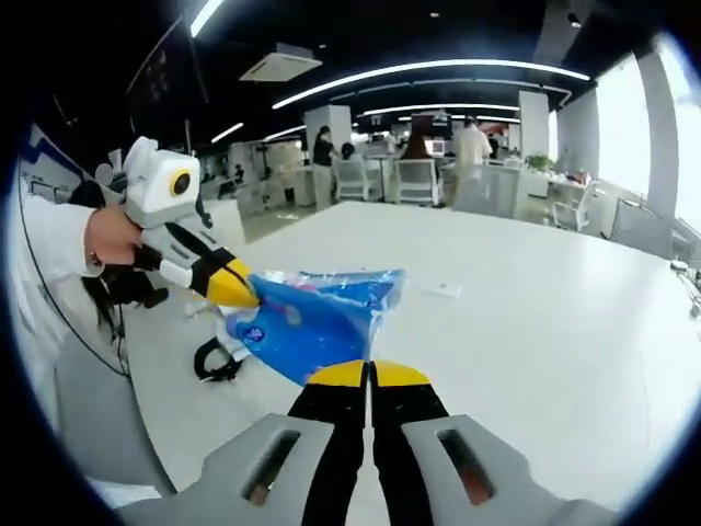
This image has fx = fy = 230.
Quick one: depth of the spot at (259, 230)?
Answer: 3.42 m.
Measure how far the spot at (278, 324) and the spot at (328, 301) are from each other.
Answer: approx 0.05 m
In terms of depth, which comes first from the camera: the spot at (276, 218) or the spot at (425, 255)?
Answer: The spot at (425, 255) is closer.
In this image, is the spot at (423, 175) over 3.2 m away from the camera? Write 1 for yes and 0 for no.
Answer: 0
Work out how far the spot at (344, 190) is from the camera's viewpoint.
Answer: Somewhere near 3.01 m.
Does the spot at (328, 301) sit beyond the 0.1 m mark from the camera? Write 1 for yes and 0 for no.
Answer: 1
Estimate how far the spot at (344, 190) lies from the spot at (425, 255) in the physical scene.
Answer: Approximately 2.58 m.
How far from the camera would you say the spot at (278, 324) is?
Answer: The depth is 0.17 m.
